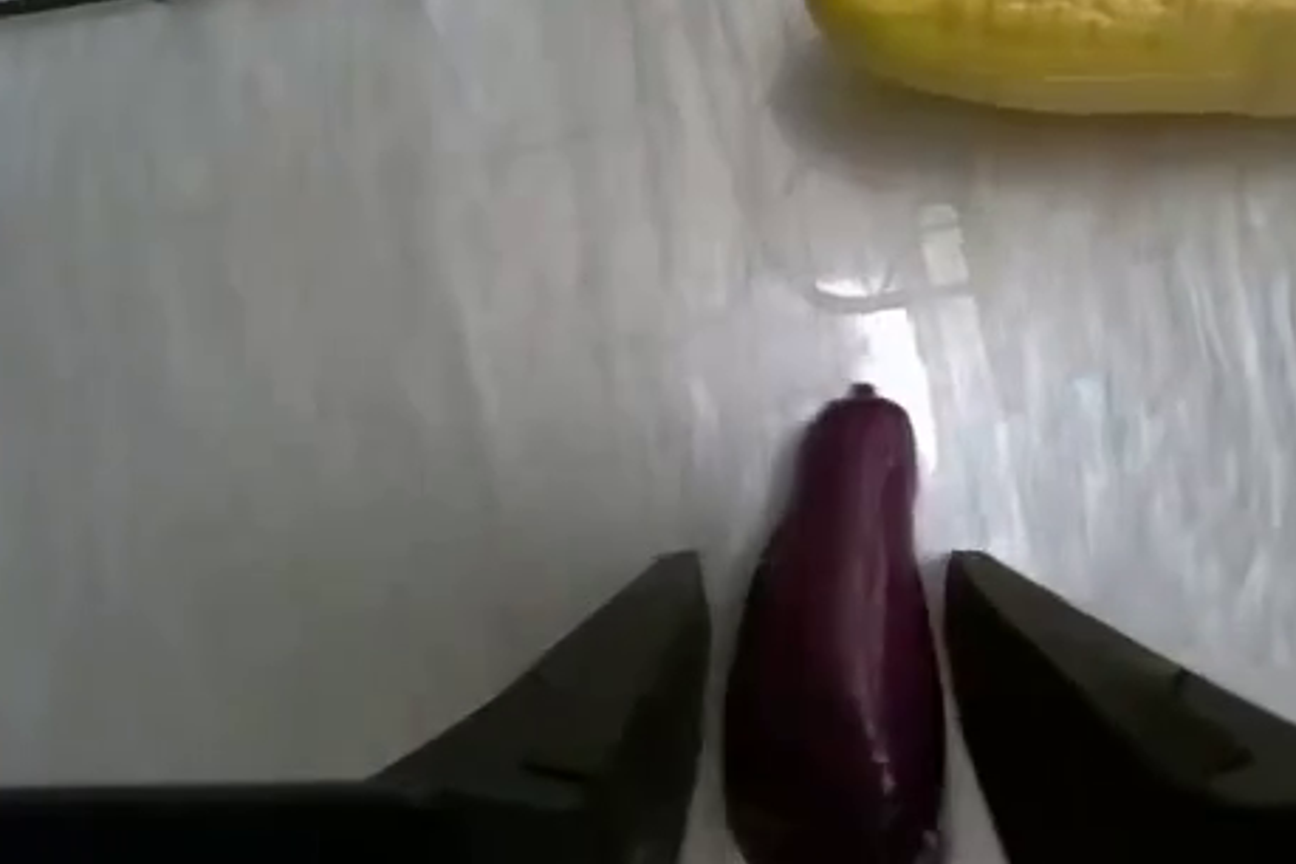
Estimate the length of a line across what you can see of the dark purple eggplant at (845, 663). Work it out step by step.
Real size ≈ 2.2 cm
Edge pixels: (732, 663), (936, 663)
Apparent size = 936 − 732 = 204 px
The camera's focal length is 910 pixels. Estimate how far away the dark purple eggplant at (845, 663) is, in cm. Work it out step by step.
Distance from the camera = focal length × real size ÷ apparent size = 910 × 2.2 ÷ 204 = 9.8 cm
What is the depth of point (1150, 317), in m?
0.11
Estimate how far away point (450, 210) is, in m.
0.11
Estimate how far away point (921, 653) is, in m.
0.10
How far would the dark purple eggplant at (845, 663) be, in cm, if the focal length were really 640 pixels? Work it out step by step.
Distance from the camera = focal length × real size ÷ apparent size = 640 × 2.2 ÷ 204 = 6.9 cm
